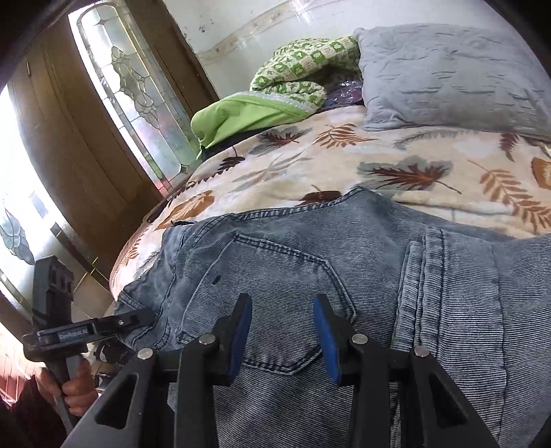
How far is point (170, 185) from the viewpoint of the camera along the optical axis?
2.985 ft

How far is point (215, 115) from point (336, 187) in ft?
1.604

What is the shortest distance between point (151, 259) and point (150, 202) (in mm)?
662

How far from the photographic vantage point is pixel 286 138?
1.714 ft

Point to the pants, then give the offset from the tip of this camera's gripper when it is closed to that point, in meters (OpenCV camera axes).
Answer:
(344, 276), offset (0.049, -0.011, 0.025)

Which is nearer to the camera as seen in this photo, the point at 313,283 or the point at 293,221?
the point at 313,283

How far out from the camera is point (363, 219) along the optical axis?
18.3 centimetres

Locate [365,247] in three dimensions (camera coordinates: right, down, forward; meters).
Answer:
(0.072, 0.004, 0.164)

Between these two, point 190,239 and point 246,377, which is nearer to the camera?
point 246,377

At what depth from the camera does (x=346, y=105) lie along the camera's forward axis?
0.512m

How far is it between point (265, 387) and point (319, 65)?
28.36 inches

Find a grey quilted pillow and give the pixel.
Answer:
[448, 76]

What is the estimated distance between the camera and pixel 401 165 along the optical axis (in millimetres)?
260

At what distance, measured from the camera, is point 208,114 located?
1.746 ft

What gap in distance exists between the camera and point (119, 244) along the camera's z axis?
0.745 metres

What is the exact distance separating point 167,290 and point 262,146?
45.4 centimetres

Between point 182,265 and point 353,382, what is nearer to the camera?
point 353,382

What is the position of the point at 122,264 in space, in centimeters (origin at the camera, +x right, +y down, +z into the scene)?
(-37.7, 5.3, 40.5)

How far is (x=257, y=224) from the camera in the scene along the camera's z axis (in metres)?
0.222
